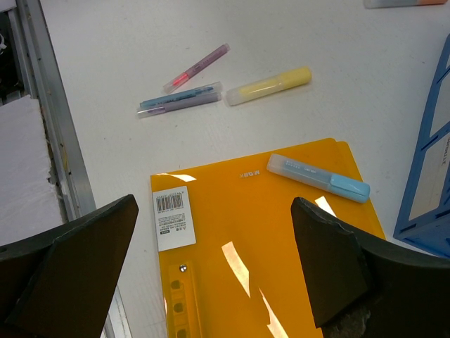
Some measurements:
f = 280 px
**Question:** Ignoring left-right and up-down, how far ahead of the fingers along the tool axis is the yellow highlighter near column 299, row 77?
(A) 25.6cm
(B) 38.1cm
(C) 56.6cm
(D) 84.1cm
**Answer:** A

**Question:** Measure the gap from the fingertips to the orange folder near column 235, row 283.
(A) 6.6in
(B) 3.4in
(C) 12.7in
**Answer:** A

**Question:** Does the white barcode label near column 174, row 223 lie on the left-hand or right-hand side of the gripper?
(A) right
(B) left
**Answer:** B

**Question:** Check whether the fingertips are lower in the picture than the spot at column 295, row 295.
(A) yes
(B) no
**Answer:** B

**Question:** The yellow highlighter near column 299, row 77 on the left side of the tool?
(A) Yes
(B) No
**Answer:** B

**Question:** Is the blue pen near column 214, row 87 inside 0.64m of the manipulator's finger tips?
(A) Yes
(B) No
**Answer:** A

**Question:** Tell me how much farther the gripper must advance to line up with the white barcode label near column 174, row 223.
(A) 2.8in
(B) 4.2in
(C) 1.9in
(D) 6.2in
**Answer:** A

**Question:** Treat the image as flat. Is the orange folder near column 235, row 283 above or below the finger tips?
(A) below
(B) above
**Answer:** A

